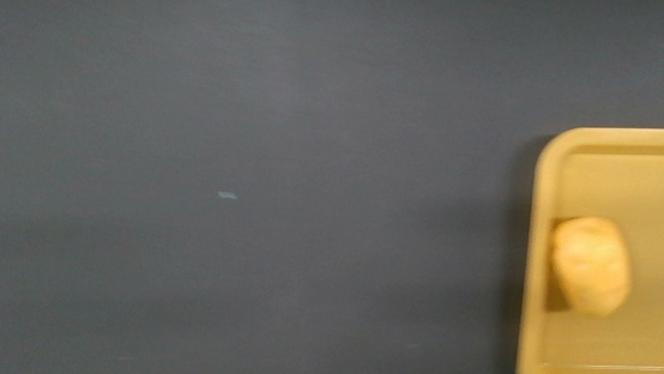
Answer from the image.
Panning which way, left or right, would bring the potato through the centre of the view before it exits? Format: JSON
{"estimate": "right"}
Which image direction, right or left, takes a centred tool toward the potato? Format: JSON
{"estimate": "right"}
